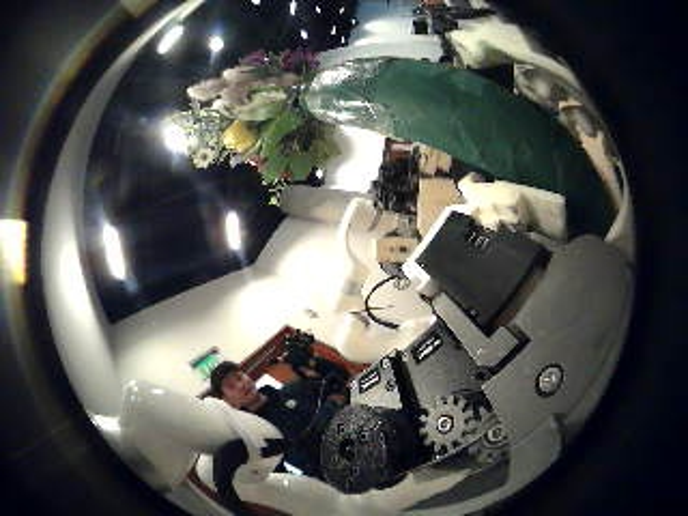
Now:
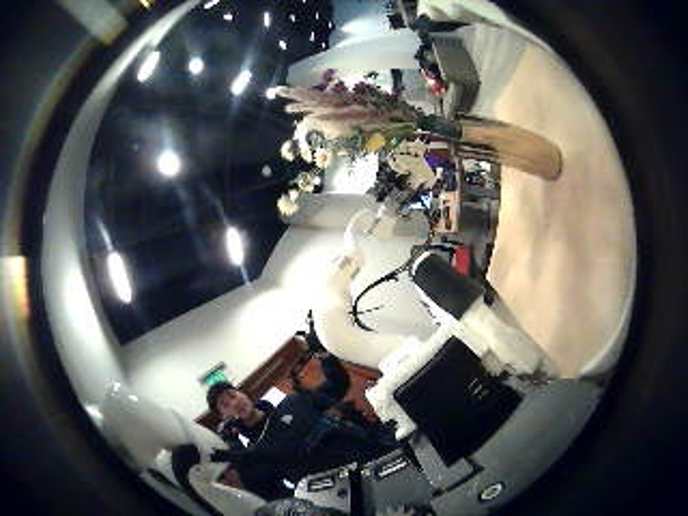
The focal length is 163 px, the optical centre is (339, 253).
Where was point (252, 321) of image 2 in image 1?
[247, 307]
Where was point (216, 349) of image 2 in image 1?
[209, 333]
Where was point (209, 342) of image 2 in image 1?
[202, 326]
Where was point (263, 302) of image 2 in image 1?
[258, 288]
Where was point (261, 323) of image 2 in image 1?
[256, 309]
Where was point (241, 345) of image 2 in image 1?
[236, 330]
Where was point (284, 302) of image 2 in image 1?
[281, 289]
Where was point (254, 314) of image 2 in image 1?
[249, 300]
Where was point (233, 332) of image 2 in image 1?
[227, 316]
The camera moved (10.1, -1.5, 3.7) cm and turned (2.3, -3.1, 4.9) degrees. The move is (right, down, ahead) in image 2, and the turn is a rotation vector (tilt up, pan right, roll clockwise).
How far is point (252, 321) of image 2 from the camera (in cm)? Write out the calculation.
Match in image 1: (247, 307)
Lens distortion: too large to triangulate
Depth by eye ≈ 179.4 cm
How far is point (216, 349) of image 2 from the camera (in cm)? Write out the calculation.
Match in image 1: (209, 333)
Lens distortion: too large to triangulate
Depth by eye ≈ 133.3 cm
